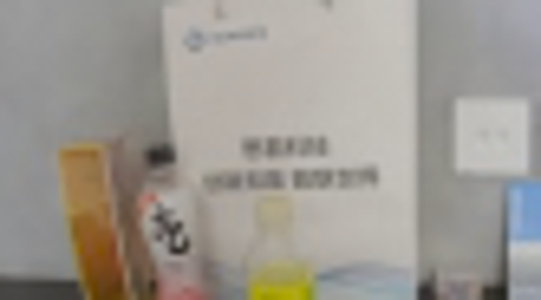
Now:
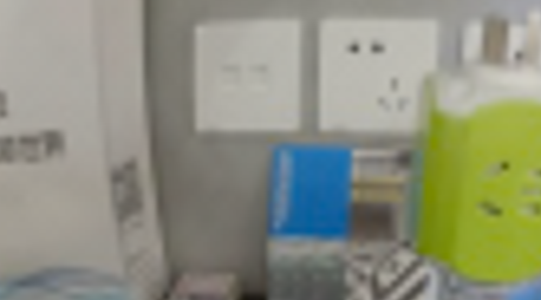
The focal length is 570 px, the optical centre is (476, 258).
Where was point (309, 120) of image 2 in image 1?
[534, 167]
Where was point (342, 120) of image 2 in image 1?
out of view
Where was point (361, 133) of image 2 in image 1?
out of view
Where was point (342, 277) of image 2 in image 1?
out of view
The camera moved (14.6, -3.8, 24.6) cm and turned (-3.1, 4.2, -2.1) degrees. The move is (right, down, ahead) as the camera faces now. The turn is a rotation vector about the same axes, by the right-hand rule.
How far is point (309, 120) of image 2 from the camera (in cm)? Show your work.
Same point in image 1: (534, 167)
Lens distortion: too large to triangulate
Depth by eye ≈ 40.6 cm
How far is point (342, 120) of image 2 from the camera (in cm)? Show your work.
Same point in image 1: out of view, so can't triangulate
Depth by eye ≈ 40.4 cm
